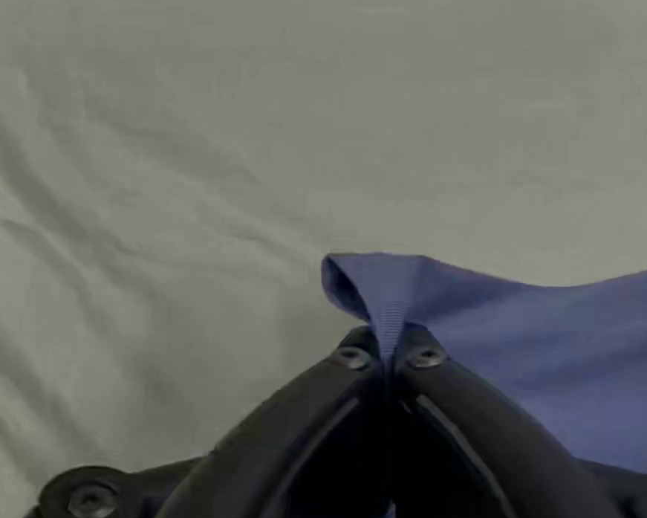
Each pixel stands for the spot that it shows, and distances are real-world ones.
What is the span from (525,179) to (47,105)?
0.30m

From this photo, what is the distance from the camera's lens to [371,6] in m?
0.27

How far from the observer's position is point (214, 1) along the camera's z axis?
0.924 feet

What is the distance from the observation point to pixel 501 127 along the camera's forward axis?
21.2 cm

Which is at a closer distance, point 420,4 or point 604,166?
point 604,166

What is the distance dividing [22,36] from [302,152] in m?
0.30

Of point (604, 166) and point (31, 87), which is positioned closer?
point (604, 166)

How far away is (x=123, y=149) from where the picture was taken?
22.2 cm

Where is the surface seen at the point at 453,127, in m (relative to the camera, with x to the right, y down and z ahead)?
(0.071, -0.070, 0.214)

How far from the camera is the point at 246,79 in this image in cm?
23.9

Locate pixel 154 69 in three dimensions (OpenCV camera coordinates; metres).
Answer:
(-0.117, -0.118, 0.249)

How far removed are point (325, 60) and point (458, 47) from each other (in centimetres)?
9.0

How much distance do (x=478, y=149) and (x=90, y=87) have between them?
0.25 meters

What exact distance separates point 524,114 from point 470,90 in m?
0.04

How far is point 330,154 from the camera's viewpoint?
212 mm

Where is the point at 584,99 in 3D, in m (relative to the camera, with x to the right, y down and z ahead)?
(0.163, -0.093, 0.216)

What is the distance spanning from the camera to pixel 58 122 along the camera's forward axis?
235mm

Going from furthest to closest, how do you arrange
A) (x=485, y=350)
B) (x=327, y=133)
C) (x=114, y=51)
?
(x=114, y=51) → (x=327, y=133) → (x=485, y=350)

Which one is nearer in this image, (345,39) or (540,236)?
(540,236)

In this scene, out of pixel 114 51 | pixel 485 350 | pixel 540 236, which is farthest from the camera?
pixel 114 51

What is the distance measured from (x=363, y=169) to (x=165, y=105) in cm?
12.9

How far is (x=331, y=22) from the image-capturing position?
10.23 inches

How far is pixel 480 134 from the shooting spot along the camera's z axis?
0.689 feet
